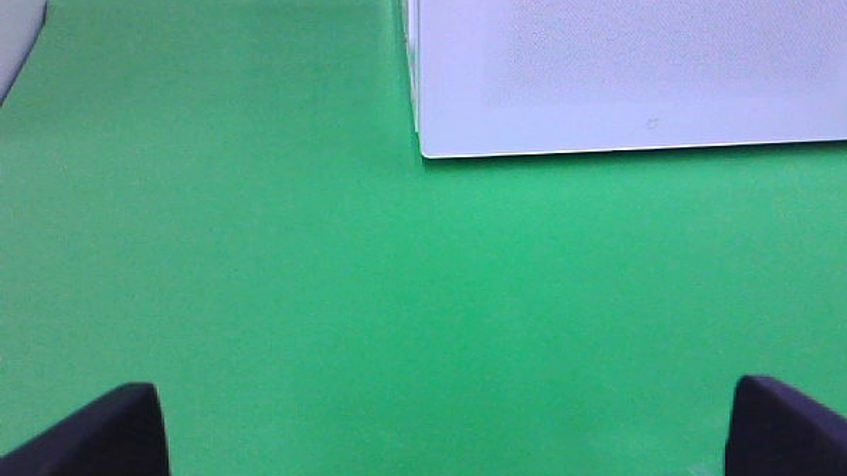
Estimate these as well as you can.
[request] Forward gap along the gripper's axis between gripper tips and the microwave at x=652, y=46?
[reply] About 40.2 centimetres.
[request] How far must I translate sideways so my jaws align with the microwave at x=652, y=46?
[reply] Right by 14.6 centimetres.
